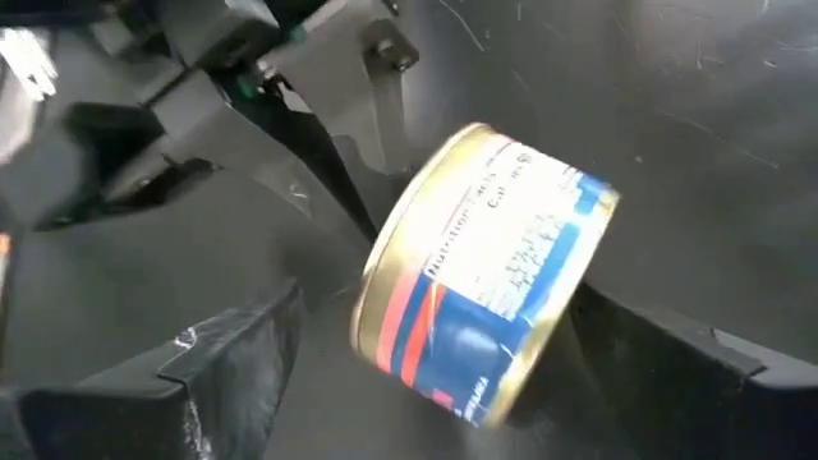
In the plane perpendicular to the gripper's axis, the tool must move to align with the tin at (490, 237) by 9 mm right and 18 mm up.
In this image, the depth of the tin at (490, 237) is roughly 100 mm.
